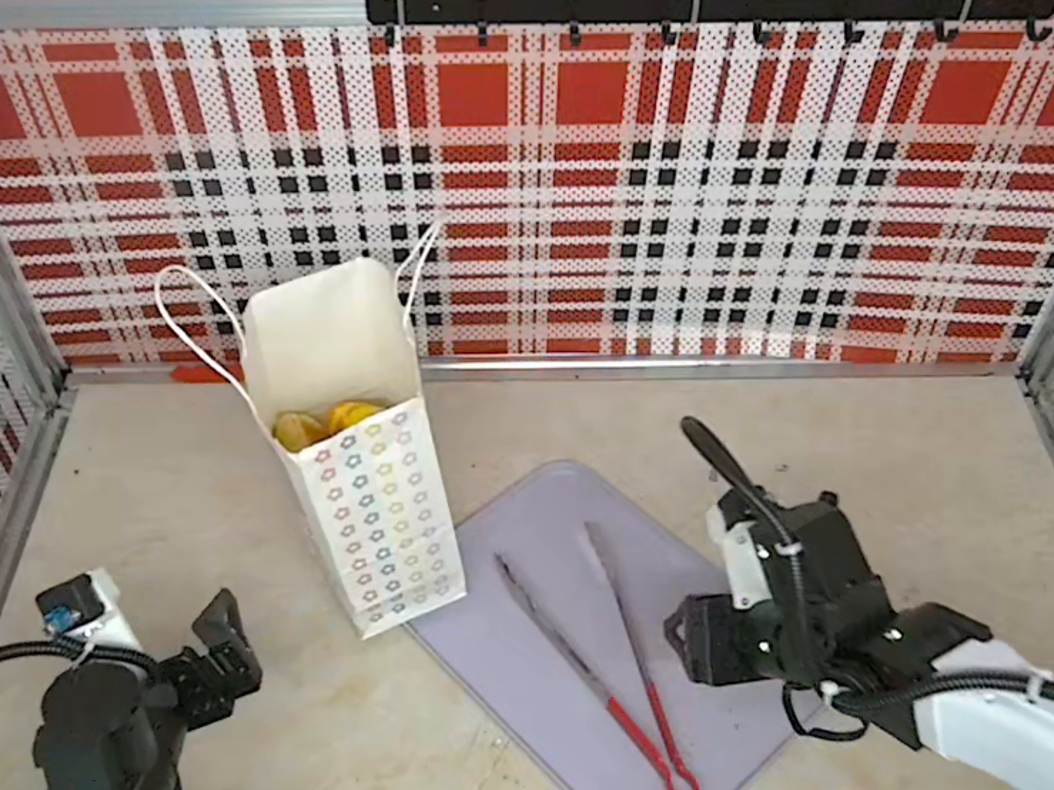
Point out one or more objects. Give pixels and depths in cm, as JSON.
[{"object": "large spiral fake bread", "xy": [300, 429], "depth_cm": 97.5}]
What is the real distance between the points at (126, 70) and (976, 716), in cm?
89.4
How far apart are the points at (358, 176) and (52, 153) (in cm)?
30.5
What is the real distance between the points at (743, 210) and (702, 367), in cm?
23.5
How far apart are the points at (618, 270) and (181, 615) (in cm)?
67.5
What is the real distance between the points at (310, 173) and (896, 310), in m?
0.691
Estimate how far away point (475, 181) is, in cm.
109.3
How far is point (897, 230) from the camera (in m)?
1.147
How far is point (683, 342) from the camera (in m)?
1.272
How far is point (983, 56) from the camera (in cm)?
97.7
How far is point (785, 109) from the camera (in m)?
1.027
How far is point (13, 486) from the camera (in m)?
1.191
